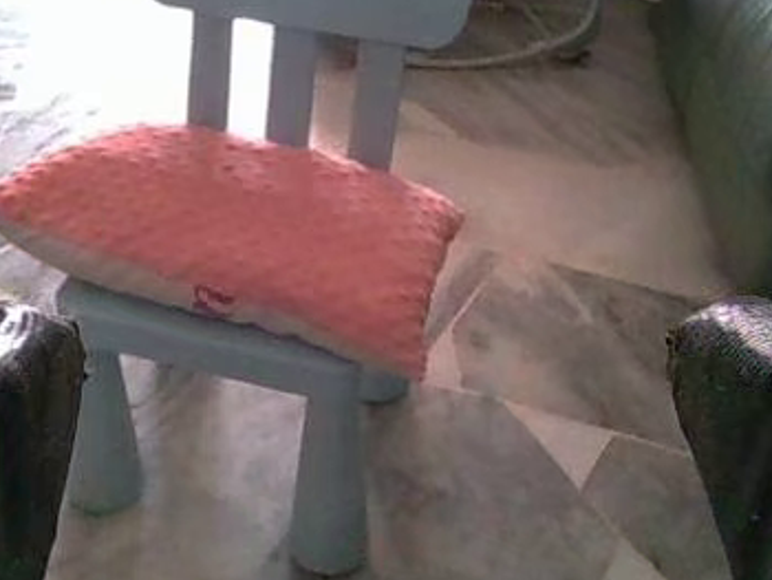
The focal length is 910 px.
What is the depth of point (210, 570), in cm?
93.1
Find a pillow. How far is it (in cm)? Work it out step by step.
Pixel: (292, 241)
Opposite edges: (26, 165), (433, 284)
Span in the image = √((433 − 26)² + (284 − 165)²) = 424 px
Physical span ≈ 39.6 cm
Depth = focal length × physical span / span in the image = 910 × 39.6 / 424 = 85.0 cm
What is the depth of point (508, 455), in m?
1.079
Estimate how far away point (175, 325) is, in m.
0.793
